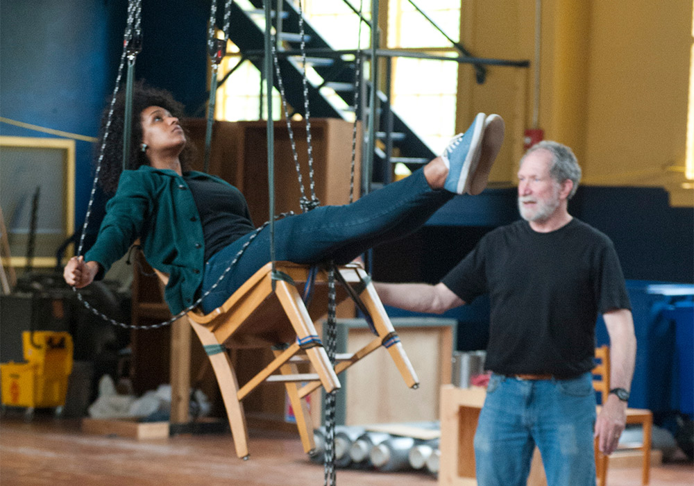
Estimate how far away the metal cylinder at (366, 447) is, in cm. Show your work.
Edge pixels: (383, 432), (353, 462)
True size ~ 22.3 cm
Size in pixels = sqrt((383 - 353)**2 + (462 - 432)**2) = 42 px
Focal length ~ 2110 px
Depth = focal length * true size / size in pixels = 2110 * 22.3 / 42 = 1120.3 cm
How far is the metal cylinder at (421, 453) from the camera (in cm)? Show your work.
Edge pixels: (434, 439), (434, 471)
True size ~ 16.8 cm
Size in pixels = 471 - 439 = 32 px
Depth = focal length * true size / size in pixels = 2110 * 16.8 / 32 = 1107.8 cm
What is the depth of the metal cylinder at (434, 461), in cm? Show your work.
Edge pixels: (437, 448), (435, 474)
True size ~ 13.2 cm
Size in pixels = sqrt((437 - 435)**2 + (474 - 448)**2) = 26 px
Depth = focal length * true size / size in pixels = 2110 * 13.2 / 26 = 1071.2 cm
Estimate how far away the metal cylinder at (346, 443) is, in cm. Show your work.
Edge pixels: (346, 425), (346, 466)
True size ~ 21.9 cm
Size in pixels = 466 - 425 = 41 px
Depth = focal length * true size / size in pixels = 2110 * 21.9 / 41 = 1127.0 cm
